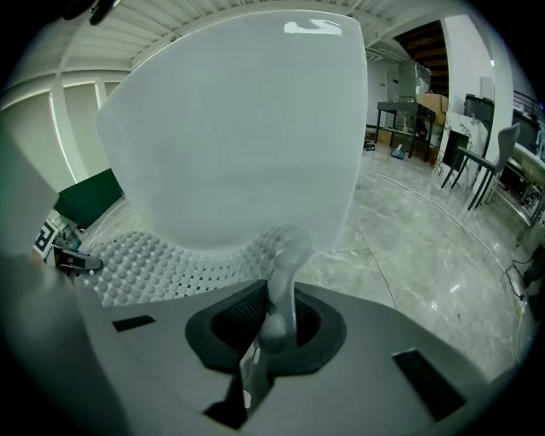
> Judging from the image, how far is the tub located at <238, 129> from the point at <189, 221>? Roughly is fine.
about 0.28m
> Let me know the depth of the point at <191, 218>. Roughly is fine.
about 0.33m
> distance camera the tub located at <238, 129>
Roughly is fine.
about 0.19m
